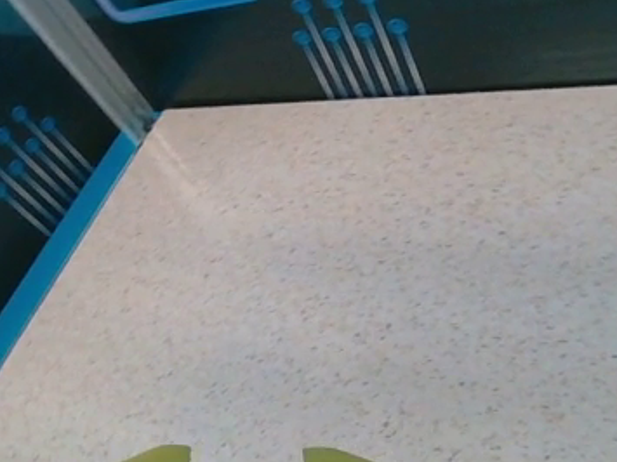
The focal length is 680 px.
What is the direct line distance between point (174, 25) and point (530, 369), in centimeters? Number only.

54.6

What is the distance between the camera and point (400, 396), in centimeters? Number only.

52.3

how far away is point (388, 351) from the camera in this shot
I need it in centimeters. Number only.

55.2

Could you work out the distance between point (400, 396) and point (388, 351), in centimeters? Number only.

4.1

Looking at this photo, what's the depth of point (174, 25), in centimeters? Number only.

78.8

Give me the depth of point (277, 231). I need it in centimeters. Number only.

68.8

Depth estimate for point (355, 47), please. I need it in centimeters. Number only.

71.0

